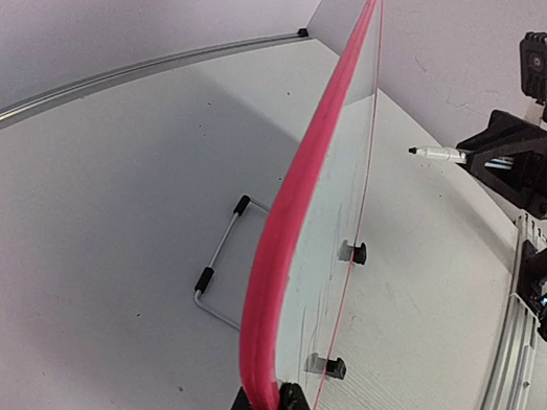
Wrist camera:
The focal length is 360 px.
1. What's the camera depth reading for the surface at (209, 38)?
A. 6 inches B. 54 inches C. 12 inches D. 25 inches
D
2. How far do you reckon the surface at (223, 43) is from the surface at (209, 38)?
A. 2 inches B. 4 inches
A
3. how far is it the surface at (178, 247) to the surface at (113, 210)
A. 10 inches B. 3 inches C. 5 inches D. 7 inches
B
